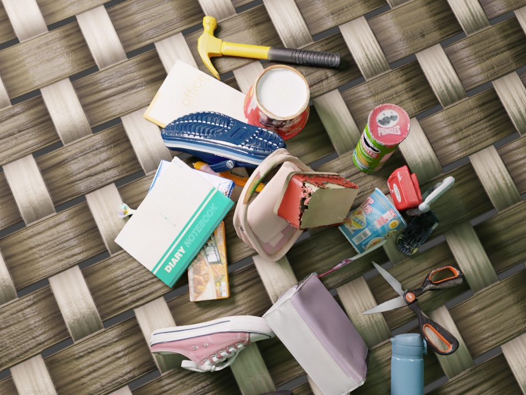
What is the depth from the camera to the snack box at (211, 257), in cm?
99.1
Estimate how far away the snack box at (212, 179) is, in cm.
99.6
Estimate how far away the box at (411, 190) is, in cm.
94.6
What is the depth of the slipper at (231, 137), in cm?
98.7
